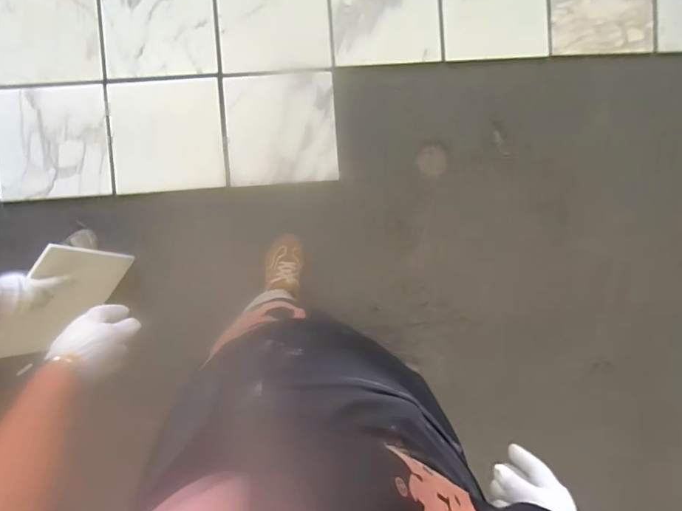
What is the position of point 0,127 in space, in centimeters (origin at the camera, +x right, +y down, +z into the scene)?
(-87.0, -32.7, 106.9)

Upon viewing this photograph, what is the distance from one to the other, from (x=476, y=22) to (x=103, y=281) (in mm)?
1216

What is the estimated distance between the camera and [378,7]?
118.5cm

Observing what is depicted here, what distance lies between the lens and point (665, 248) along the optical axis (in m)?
1.653

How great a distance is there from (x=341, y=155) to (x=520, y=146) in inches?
20.47

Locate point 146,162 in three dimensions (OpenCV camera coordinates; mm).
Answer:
(-521, -250, 1148)

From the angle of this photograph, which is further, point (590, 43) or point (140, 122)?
point (590, 43)

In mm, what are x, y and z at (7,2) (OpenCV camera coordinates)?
(-845, -642, 1050)

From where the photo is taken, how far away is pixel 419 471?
270 millimetres

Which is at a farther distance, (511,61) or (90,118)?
(511,61)

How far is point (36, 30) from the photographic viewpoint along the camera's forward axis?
1064mm

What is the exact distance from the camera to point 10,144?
1.076 meters

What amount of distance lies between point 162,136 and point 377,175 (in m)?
0.608

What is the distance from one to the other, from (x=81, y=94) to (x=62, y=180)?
22.9 centimetres

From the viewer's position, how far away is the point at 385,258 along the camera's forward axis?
1.361 meters

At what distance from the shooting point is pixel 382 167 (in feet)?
4.267

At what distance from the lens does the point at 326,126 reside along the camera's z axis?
119.4 centimetres

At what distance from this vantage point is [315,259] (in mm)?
1325

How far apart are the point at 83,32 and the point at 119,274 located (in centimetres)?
63.0

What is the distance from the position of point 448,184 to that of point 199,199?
2.341ft

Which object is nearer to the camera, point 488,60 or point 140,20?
point 140,20
